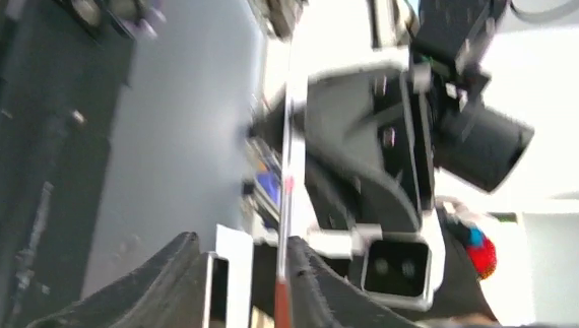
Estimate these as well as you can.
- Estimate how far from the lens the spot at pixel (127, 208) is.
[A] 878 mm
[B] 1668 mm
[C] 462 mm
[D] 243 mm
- [C]
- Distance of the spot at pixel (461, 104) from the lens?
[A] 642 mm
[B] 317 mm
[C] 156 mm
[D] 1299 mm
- [B]
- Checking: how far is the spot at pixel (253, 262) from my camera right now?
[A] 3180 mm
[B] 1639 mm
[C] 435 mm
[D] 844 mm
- [D]
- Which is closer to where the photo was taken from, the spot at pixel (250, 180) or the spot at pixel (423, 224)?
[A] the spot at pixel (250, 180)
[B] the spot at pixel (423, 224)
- [B]
